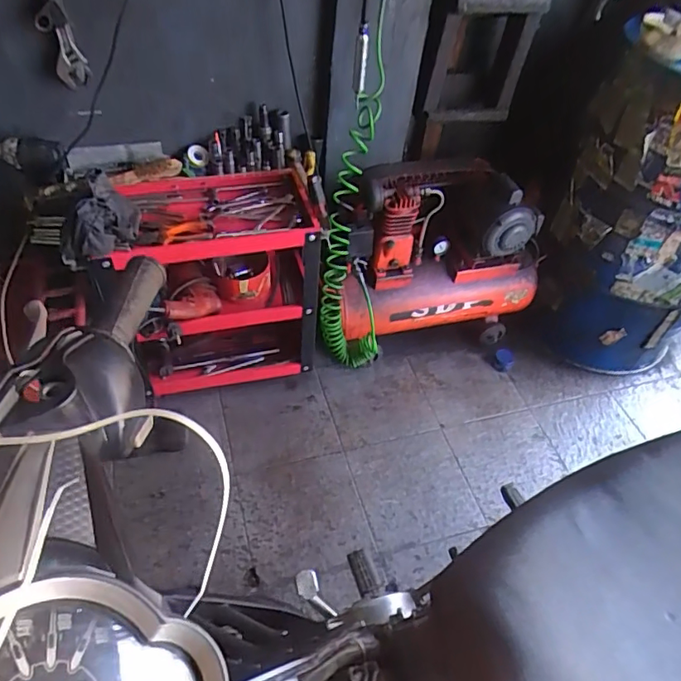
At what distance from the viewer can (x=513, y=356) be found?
167.2 centimetres

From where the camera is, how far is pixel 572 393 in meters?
1.600

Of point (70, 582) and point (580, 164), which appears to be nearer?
point (70, 582)

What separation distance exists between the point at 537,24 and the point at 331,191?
0.608 metres

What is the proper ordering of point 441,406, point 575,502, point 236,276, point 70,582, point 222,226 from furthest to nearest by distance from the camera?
point 441,406 → point 236,276 → point 222,226 → point 575,502 → point 70,582

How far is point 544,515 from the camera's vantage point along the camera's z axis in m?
0.599

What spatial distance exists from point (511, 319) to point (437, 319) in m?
0.284

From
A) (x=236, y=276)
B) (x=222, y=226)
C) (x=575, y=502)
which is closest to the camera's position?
(x=575, y=502)

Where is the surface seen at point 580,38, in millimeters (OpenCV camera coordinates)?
(654, -824, 1446)

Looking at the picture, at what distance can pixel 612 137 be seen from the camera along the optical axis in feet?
4.256

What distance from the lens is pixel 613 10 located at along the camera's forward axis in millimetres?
1402

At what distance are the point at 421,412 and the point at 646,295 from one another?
2.265 feet

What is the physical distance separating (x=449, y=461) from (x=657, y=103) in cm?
98.4

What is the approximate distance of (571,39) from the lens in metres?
1.440

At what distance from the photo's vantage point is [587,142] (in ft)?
4.496

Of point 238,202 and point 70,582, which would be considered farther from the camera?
point 238,202

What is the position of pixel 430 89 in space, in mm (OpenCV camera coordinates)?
(223, -623, 1313)

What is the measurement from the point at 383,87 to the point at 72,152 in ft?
2.399

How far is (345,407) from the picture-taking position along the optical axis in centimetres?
152.0

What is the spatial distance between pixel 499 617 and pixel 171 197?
1.100 meters

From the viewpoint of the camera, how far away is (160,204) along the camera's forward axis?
4.049 feet

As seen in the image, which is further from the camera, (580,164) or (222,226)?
(580,164)

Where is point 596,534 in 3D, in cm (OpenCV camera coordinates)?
(27.6, 20.9, 57.0)
